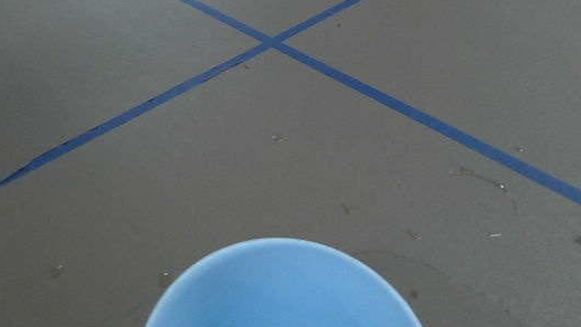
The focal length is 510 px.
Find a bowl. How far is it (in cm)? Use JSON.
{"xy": [285, 314], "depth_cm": 17.6}
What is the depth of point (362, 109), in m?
0.334
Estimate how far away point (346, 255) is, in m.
0.156
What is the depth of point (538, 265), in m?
0.236
